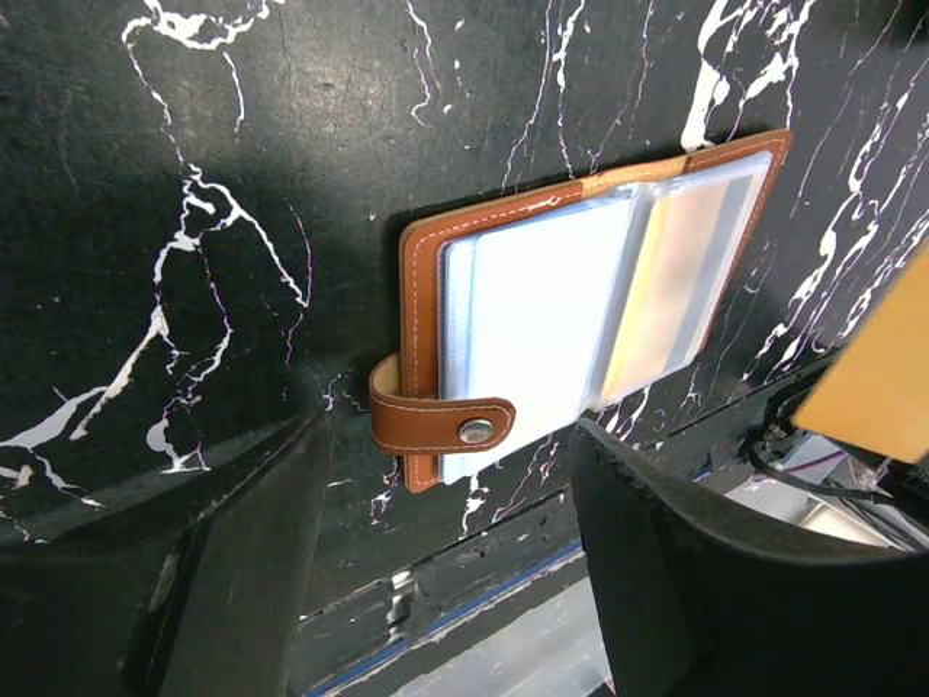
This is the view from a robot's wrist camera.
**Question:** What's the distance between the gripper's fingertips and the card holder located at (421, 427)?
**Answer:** 0.8 centimetres.

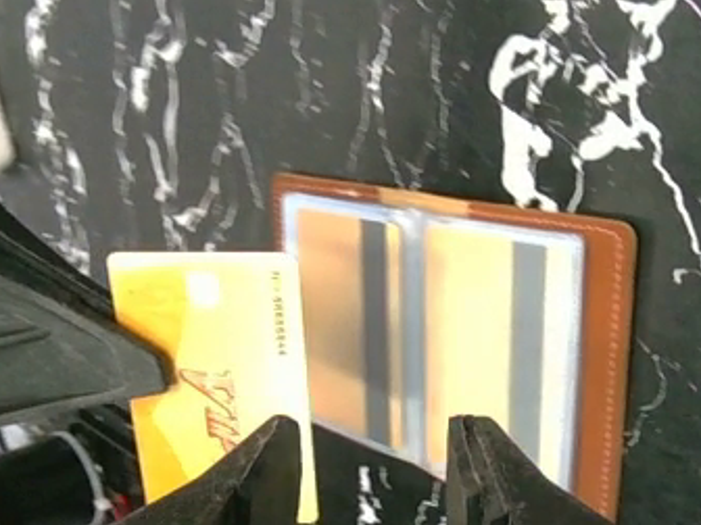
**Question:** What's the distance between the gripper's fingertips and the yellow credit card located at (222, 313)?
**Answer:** 9.3 centimetres.

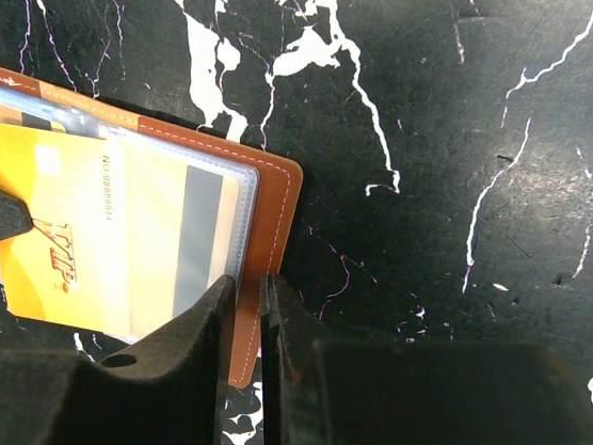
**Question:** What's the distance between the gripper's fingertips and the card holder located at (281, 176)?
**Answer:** 4.0 centimetres.

